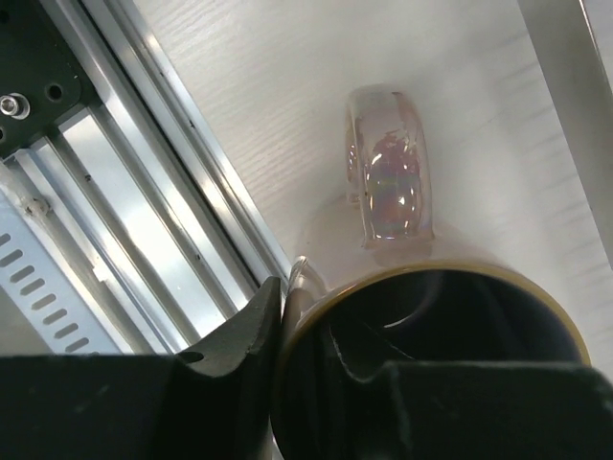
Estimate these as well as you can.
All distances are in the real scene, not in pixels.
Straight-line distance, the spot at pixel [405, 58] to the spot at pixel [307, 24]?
roughly 5.1 cm
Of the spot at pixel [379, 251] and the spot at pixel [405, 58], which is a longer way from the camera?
the spot at pixel [405, 58]
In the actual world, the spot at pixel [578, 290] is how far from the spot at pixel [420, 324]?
roughly 11.1 cm
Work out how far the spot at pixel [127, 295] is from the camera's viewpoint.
roughly 22.3 cm
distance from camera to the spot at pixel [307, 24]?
roughly 18.4 cm
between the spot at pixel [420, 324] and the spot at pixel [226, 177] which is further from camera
the spot at pixel [226, 177]
